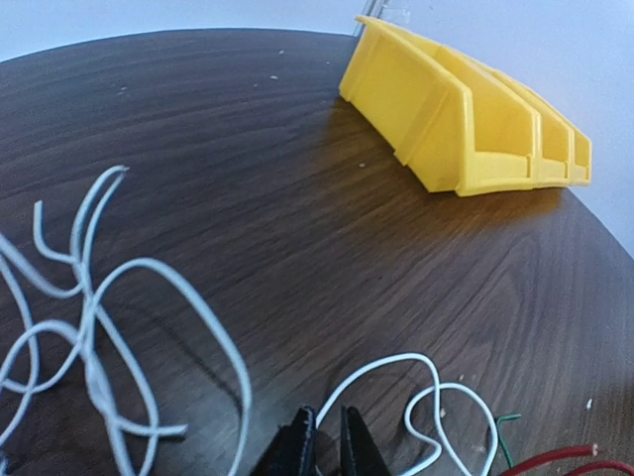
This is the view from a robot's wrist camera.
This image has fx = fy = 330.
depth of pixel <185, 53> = 0.267 meters.
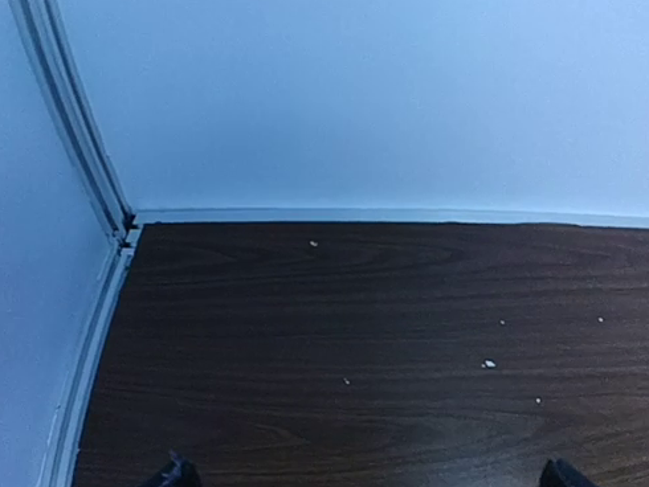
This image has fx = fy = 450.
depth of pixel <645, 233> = 0.465 meters.
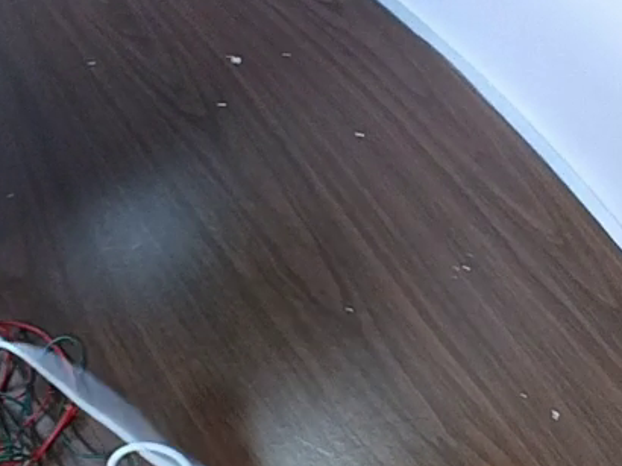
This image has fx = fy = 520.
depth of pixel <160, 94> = 0.436 meters.
